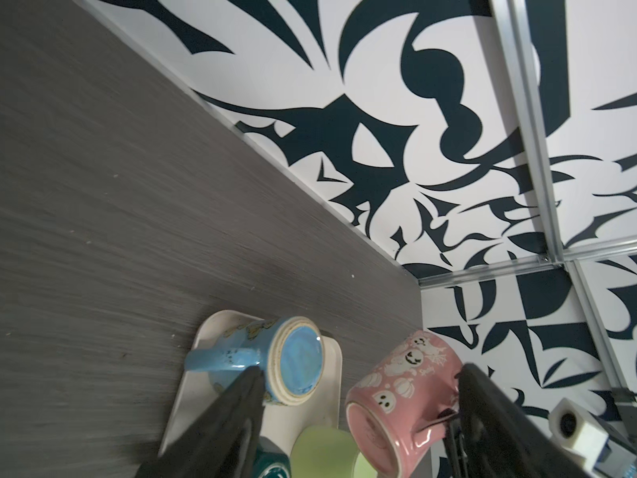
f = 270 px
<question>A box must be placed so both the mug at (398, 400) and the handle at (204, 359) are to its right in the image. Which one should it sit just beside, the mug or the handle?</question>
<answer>the handle</answer>
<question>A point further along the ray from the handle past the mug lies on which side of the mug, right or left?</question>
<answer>right</answer>
